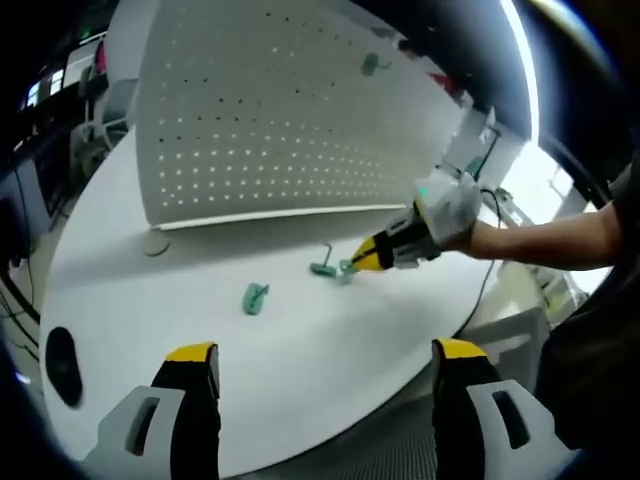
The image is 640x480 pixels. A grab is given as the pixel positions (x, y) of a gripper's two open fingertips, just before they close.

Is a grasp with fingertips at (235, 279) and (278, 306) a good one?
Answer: Yes

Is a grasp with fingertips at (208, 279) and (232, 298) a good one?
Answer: No

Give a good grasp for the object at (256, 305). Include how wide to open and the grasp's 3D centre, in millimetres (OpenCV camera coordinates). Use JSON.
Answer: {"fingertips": [[232, 284], [279, 306]], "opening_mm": 69, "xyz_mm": [-88, 66, 261]}

